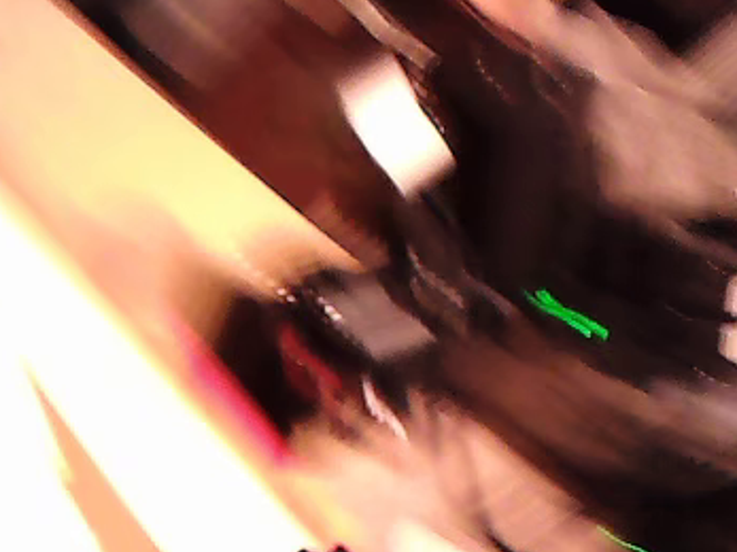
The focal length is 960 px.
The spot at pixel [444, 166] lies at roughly 16.2 inches from the camera.
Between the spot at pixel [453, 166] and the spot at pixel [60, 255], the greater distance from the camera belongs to the spot at pixel [60, 255].
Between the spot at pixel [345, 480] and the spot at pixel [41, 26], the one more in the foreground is the spot at pixel [345, 480].
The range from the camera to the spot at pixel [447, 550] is 21.6 inches.
